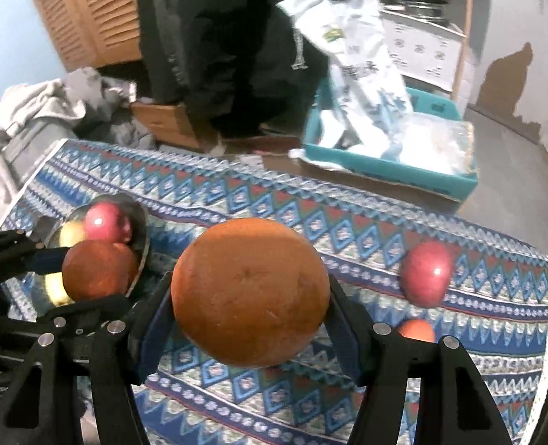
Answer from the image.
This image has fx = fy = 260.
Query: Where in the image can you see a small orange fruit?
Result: <417, 330>
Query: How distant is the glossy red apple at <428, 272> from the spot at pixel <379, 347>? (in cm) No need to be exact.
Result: roughly 20 centimetres
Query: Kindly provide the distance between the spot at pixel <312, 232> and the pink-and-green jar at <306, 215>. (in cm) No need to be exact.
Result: The camera can't see the pink-and-green jar from here.
